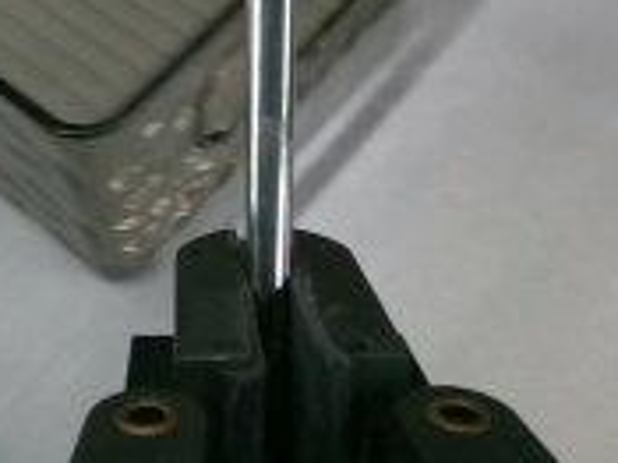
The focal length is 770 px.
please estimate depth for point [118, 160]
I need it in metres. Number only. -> 0.159
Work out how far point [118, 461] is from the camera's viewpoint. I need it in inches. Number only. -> 2.5
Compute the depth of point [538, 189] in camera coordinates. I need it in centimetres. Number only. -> 24.3
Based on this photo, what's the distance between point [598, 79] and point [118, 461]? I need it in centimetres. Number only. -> 23.9
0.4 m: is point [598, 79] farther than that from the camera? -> Nope
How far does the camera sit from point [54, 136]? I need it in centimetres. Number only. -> 14.6
